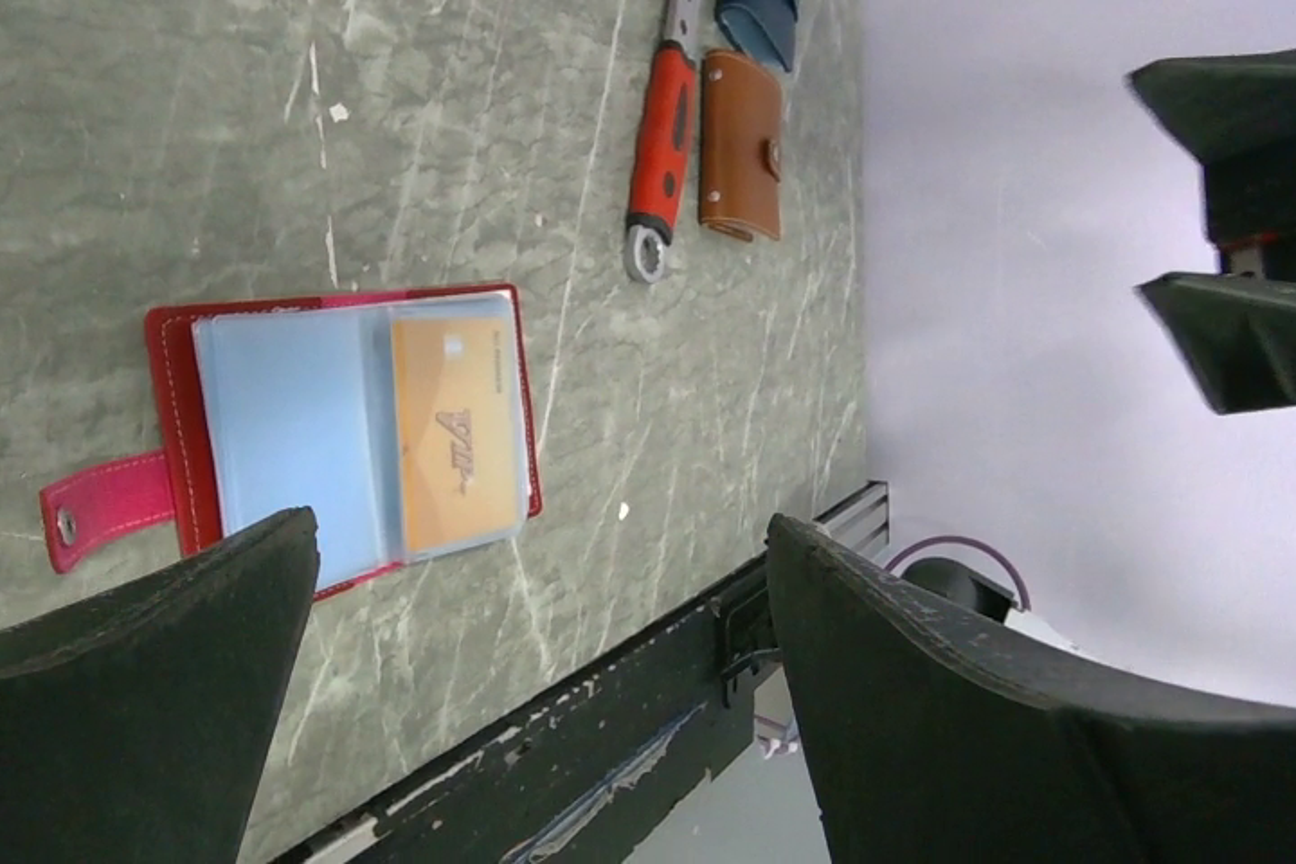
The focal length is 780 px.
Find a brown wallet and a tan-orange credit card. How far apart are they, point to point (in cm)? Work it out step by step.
Brown wallet: pixel (744, 98), depth ≈ 47.8 cm
Tan-orange credit card: pixel (452, 360), depth ≈ 29.6 cm
Difference in the image plane ≈ 23.6 cm
Depth difference = 47.8 - 29.6 = 18.2 cm
Straight-line distance = √(difference in the image plane² + depth difference²) = √(23.6² + 18.2²) = 29.8 cm
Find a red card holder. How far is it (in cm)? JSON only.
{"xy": [144, 490], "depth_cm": 22.5}
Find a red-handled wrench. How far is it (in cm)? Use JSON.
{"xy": [665, 135], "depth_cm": 41.7}
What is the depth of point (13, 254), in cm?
19.9
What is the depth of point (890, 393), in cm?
79.6
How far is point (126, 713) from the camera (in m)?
0.086
